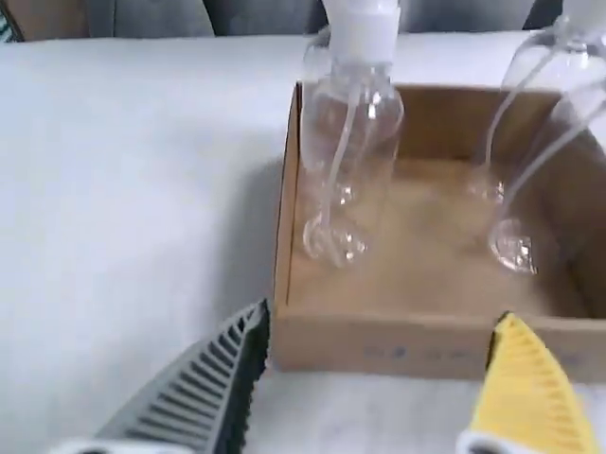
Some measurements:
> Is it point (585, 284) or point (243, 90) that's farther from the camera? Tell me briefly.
Looks like point (243, 90).
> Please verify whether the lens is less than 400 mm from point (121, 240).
yes
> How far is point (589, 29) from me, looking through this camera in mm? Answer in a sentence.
The depth is 175 mm.
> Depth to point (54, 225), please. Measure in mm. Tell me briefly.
248 mm.
